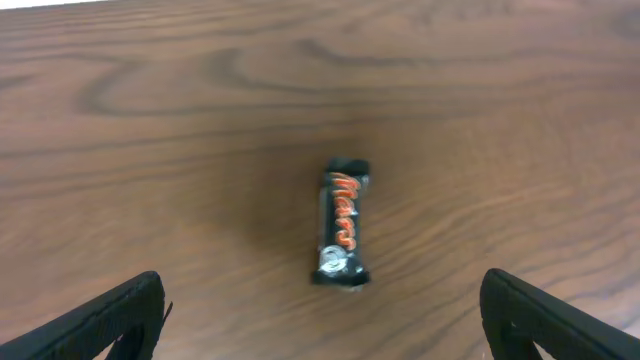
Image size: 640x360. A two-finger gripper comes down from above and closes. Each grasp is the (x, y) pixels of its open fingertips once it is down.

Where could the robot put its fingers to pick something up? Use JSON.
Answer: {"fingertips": [[303, 216], [371, 224]]}

